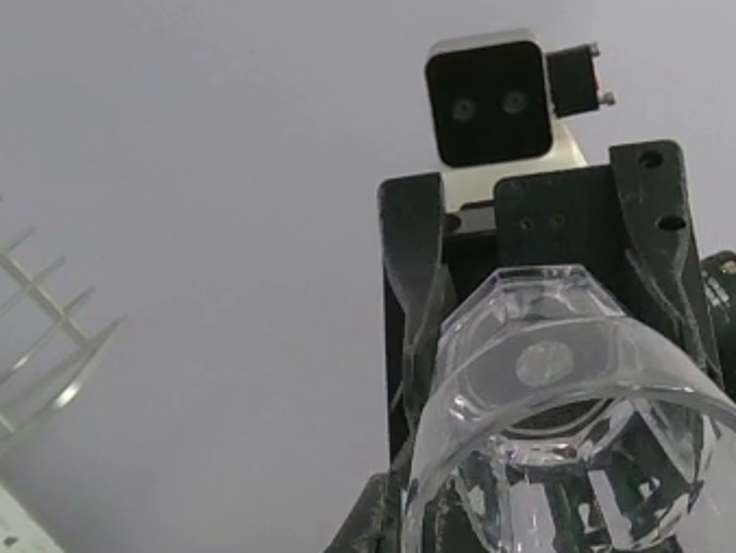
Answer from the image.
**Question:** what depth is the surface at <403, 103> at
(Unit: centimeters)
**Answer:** 76.8 centimeters.

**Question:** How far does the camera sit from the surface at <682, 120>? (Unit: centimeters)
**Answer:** 73.0 centimeters.

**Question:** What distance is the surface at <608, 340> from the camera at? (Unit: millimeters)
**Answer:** 139 millimeters.

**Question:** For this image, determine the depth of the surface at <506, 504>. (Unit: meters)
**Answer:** 0.157 meters.

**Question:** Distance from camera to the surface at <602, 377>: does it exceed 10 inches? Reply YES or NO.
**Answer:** NO.

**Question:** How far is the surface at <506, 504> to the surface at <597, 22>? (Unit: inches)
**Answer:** 25.7 inches.

